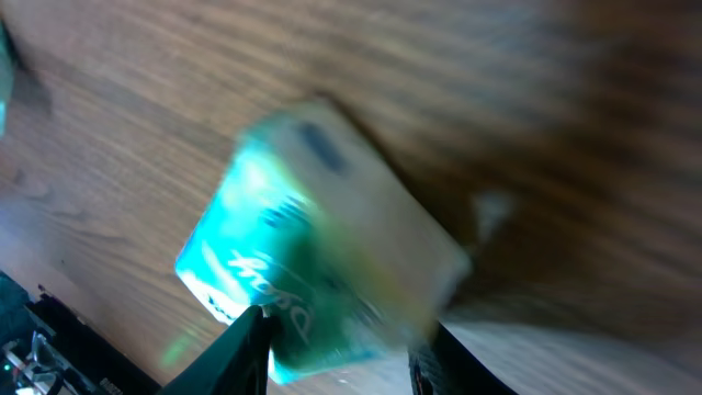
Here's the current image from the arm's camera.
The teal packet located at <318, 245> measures 2.2 in across.
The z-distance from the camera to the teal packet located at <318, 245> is 3.0 in.
